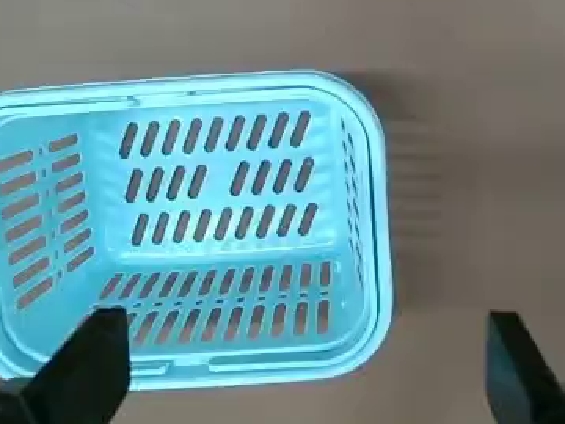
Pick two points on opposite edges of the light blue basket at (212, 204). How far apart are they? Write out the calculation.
Actual span ≈ 23.5 cm
Edge pixels: (158, 80), (176, 387)
Span in pixels = sqrt((176 - 158)^2 + (387 - 80)^2) = 308 px
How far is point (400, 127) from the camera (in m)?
0.616
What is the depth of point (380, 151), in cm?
43.5
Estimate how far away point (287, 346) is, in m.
0.482
